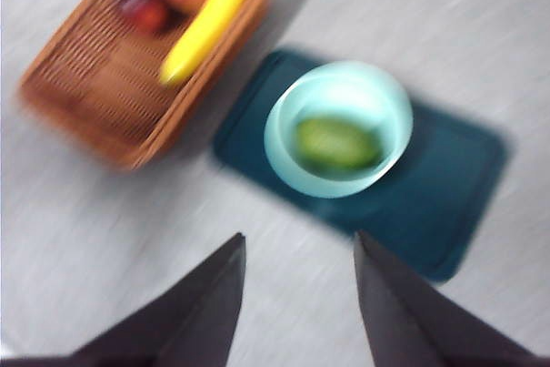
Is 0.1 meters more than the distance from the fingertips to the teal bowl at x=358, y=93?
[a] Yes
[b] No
[b]
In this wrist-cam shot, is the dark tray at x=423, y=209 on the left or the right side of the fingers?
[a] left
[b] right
[b]
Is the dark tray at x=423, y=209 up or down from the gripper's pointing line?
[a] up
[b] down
[b]
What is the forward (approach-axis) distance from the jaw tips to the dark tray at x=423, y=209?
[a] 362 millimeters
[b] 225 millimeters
[b]
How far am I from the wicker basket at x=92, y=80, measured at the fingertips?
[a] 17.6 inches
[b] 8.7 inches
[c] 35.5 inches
[a]
